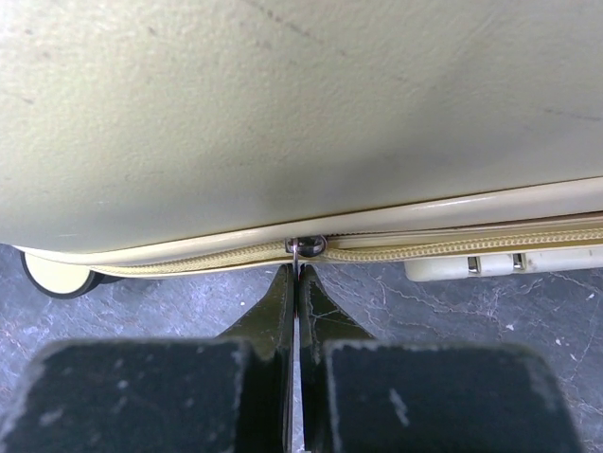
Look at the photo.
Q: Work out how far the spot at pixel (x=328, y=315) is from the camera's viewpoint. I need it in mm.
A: approx. 93 mm
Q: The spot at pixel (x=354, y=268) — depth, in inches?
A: approx. 9.4 in
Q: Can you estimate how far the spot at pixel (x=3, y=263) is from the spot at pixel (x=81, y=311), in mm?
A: approx. 81 mm
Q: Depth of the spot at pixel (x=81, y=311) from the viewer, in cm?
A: approx. 26.8 cm
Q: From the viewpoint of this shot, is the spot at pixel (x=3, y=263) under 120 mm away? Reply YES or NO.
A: NO
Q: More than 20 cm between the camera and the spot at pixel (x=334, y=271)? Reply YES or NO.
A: YES
